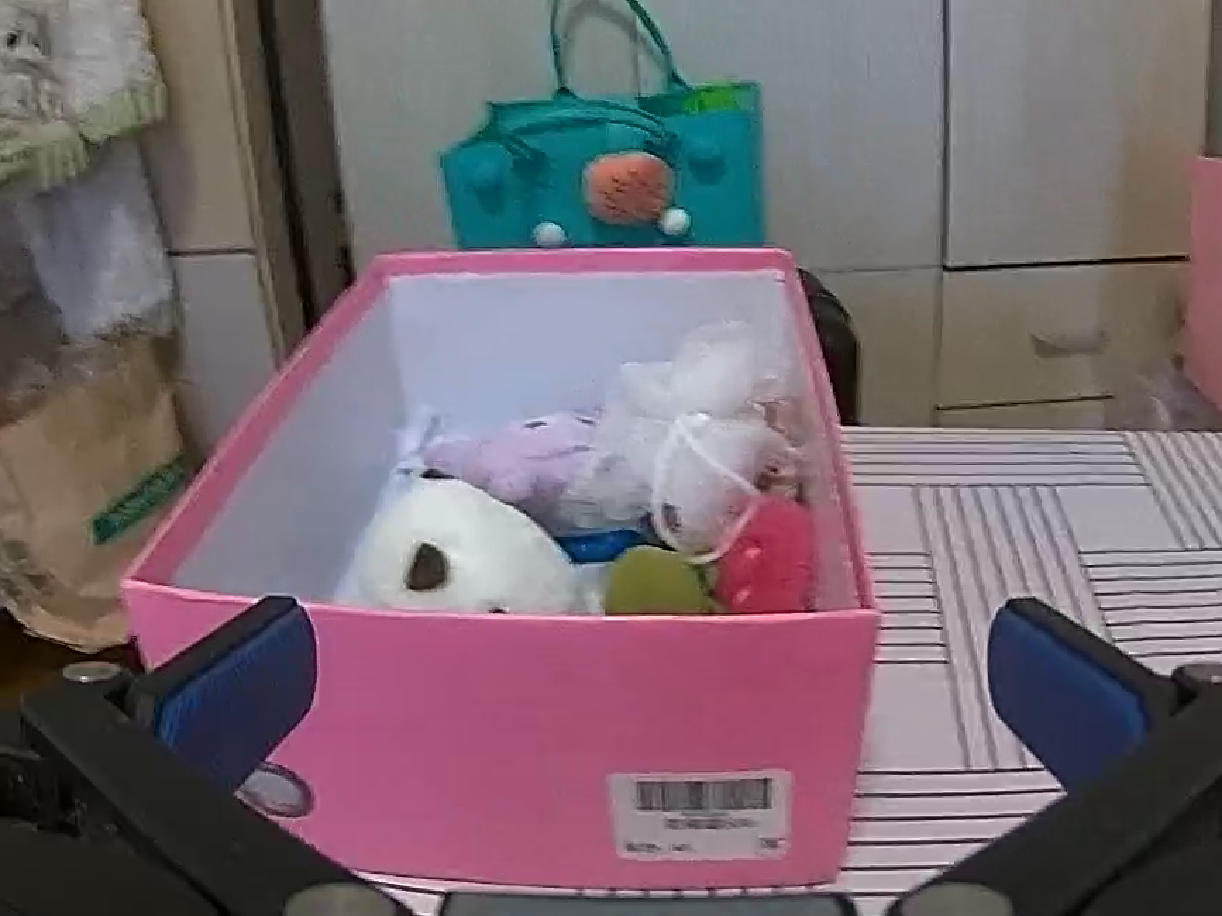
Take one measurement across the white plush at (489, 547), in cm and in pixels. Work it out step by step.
Real size ~ 7.5 cm
Edges: (357, 538), (563, 552)
Apparent size = sqrt((563 - 357)**2 + (552 - 538)**2) = 206 px
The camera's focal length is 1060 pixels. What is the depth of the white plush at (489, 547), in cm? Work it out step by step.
Depth = focal length * real size / apparent size = 1060 * 7.5 / 206 = 38.6 cm
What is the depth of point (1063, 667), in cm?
11.2
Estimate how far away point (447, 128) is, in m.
1.168
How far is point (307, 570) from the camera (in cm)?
40.6
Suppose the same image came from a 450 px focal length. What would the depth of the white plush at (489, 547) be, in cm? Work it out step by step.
Depth = focal length * real size / apparent size = 450 * 7.5 / 206 = 16.4 cm
